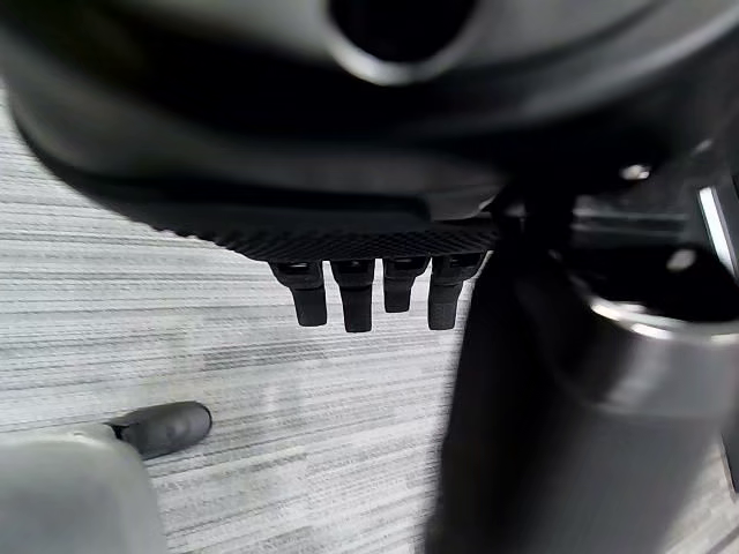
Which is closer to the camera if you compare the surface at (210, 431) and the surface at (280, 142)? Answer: The surface at (280, 142).
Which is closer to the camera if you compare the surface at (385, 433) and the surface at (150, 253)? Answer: The surface at (150, 253).
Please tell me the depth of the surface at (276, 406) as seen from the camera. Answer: 0.567 meters.
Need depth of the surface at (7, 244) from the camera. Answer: 0.458 meters.
